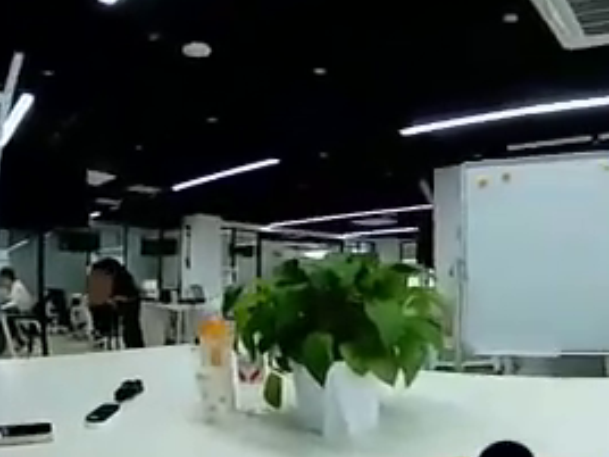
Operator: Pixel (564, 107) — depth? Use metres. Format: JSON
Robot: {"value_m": 3.68}
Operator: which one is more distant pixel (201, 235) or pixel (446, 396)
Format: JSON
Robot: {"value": "pixel (201, 235)"}
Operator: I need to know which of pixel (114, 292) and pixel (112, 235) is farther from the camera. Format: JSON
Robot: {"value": "pixel (112, 235)"}
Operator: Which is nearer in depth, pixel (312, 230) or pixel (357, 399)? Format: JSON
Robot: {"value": "pixel (357, 399)"}
